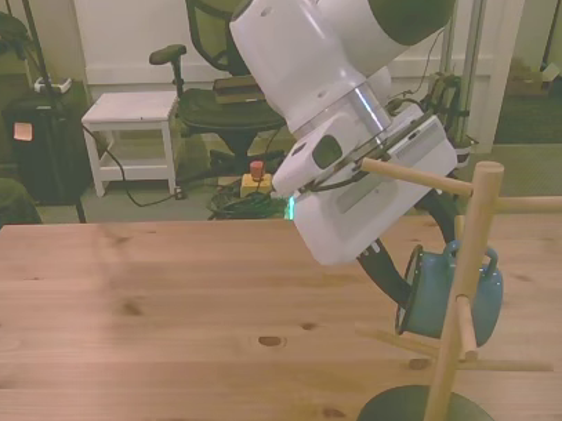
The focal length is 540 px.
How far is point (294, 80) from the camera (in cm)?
49.1
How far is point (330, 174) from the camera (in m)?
0.487
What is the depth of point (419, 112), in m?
0.557
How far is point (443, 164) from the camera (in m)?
0.559
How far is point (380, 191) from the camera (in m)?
0.519
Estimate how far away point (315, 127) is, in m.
0.498
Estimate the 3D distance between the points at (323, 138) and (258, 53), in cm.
10.0
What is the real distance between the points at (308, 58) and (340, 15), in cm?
7.7
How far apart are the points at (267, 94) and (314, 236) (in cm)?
14.6
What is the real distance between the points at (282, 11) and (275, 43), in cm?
2.7
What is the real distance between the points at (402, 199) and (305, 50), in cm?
16.9
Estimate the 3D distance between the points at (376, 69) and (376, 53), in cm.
3.0
